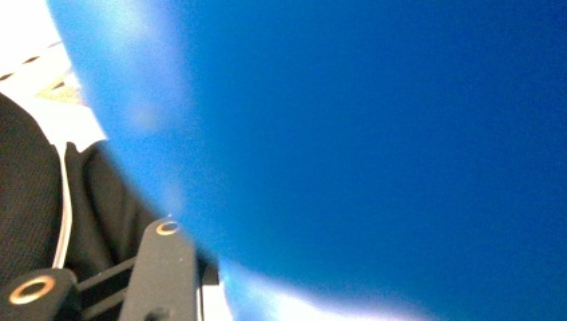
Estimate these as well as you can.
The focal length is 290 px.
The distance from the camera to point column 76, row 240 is 0.28 m.
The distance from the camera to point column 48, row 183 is 0.29 m.
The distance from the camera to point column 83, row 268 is 0.27 m.
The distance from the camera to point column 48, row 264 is 0.26 m.
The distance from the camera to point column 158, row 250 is 0.07 m.
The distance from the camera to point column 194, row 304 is 0.06 m.
